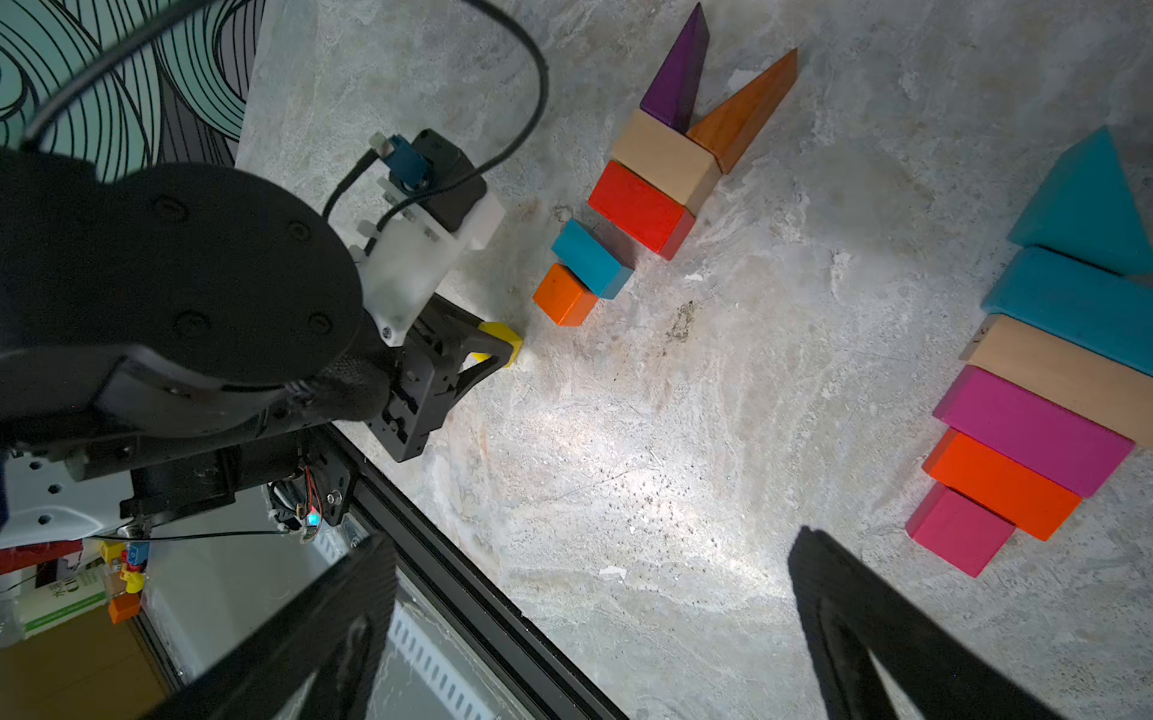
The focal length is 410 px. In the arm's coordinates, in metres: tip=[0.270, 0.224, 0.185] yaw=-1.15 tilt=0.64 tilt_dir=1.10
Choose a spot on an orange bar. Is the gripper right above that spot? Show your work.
Orange bar: pixel (1001, 483)
Where the gripper would land: (708, 446)
Error right in the image ≈ 0.136 m
Error up in the image ≈ -0.003 m
Image right, in the arm's axes = (cos(yaw), sin(yaw)) = (cos(-1.15), sin(-1.15)) = (0.408, -0.913)
Image up, in the arm's axes = (-sin(yaw), cos(yaw)) = (0.913, 0.408)
Move = error right × image right + error up × image up = 0.136 × (0.408, -0.913) + (-0.003) × (0.913, 0.408) = (0.053, -0.125) m
New position = tip + move = (0.270, 0.224) + (0.053, -0.125) = (0.323, 0.099) m
Length of the move = √(0.053² + (-0.125)²) = 0.136 m
Lined up (within 0.02 m)? 0.136 ≥ 0.02, so no
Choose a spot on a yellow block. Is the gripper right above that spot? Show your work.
Yellow block: pixel (502, 341)
Where the gripper would land: (708, 446)
Error right in the image ≈ -0.140 m
Error up in the image ≈ 0.064 m
Image right, in the arm's axes = (cos(yaw), sin(yaw)) = (cos(-1.15), sin(-1.15)) = (0.408, -0.913)
Image up, in the arm's axes = (-sin(yaw), cos(yaw)) = (0.913, 0.408)
Move = error right × image right + error up × image up = -0.140 × (0.408, -0.913) + 0.064 × (0.913, 0.408) = (0.001, 0.154) m
New position = tip + move = (0.270, 0.224) + (0.001, 0.154) = (0.271, 0.378) m
Length of the move = √(0.001² + 0.154²) = 0.154 m
Lined up (within 0.02 m)? 0.154 ≥ 0.02, so no
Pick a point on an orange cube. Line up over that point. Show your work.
Orange cube: pixel (564, 294)
Where the gripper would land: (708, 446)
Error right in the image ≈ -0.090 m
Error up in the image ≈ 0.093 m
Image right, in the arm's axes = (cos(yaw), sin(yaw)) = (cos(-1.15), sin(-1.15)) = (0.408, -0.913)
Image up, in the arm's axes = (-sin(yaw), cos(yaw)) = (0.913, 0.408)
Move = error right × image right + error up × image up = -0.090 × (0.408, -0.913) + 0.093 × (0.913, 0.408) = (0.048, 0.120) m
New position = tip + move = (0.270, 0.224) + (0.048, 0.120) = (0.318, 0.344) m
Length of the move = √(0.048² + 0.120²) = 0.129 m
Already lined up (within 0.02 m)? 0.129 ≥ 0.02, so no
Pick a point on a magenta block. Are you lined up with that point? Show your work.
Magenta block: pixel (1029, 430)
Where the gripper would land: (708, 446)
Error right in the image ≈ 0.145 m
Error up in the image ≈ 0.022 m
Image right, in the arm's axes = (cos(yaw), sin(yaw)) = (cos(-1.15), sin(-1.15)) = (0.408, -0.913)
Image up, in the arm's axes = (-sin(yaw), cos(yaw)) = (0.913, 0.408)
Move = error right × image right + error up × image up = 0.145 × (0.408, -0.913) + 0.022 × (0.913, 0.408) = (0.079, -0.123) m
New position = tip + move = (0.270, 0.224) + (0.079, -0.123) = (0.349, 0.101) m
Length of the move = √(0.079² + (-0.123)²) = 0.146 m
Lined up (within 0.02 m)? 0.146 ≥ 0.02, so no
